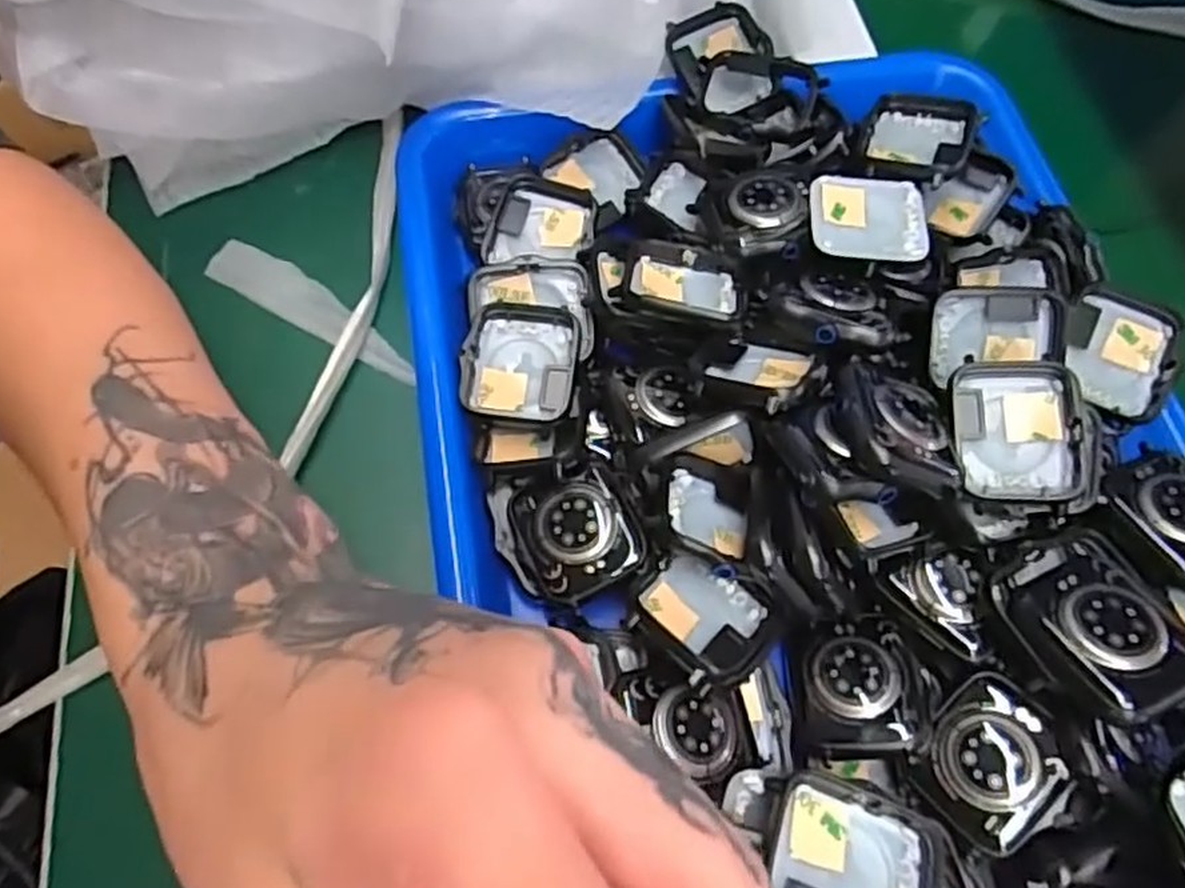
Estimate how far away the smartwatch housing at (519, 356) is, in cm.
28.4
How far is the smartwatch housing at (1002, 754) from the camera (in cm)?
22.7
